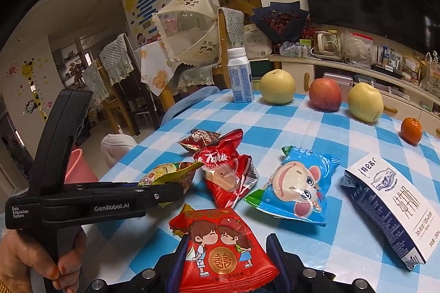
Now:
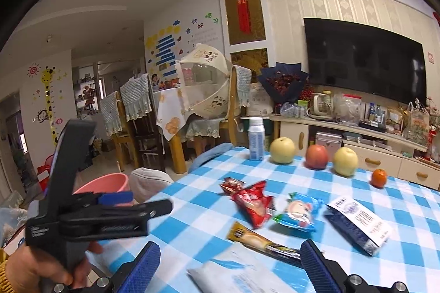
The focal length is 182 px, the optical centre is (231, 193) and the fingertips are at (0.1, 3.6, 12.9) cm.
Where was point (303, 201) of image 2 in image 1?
[304, 163]
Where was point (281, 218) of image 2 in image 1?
[262, 199]
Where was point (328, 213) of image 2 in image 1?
[348, 184]
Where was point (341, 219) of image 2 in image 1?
[370, 200]
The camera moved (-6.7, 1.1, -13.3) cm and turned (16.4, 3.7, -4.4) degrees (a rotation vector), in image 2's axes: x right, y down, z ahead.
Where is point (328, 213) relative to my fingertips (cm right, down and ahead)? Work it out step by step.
In image 1: (348, 184)
Lens distortion: too large to triangulate
Estimated depth ~ 30.5 cm
Right of the camera ~ 18.1 cm
Down from the camera ~ 3.8 cm
Offset = (right, down, depth) - fingertips = (18.1, 3.8, 30.5) - (0.1, 3.6, 12.9) = (18.0, 0.2, 17.6) cm
Between the fingers? no
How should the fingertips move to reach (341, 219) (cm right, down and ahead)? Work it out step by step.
In image 1: (370, 200)
Lens distortion: large, but it mostly cancels out here
With the camera's turn undone = (370, 200) rotated by (-16.4, -3.7, 4.4) degrees = (357, 263)
Disparity in y = 263 - 219 = 44 px
Pixels from centre = 263 - 193 = 70 px
Depth = (focal length * move down - pixels from centre * move ahead) / disparity = (182 * 1.1 - 70 * (-13.3)) / 44 = (200.2 - (-931)) / 44 = 1131.2 / 44 = 25.7 cm
Right of the camera ~ 17.9 cm
Down from the camera ~ 4.3 cm
Offset = (right, down, depth) - fingertips = (17.9, 4.3, 25.7) - (0.1, 3.6, 12.9) = (17.8, 0.7, 12.8) cm
Between the fingers? no
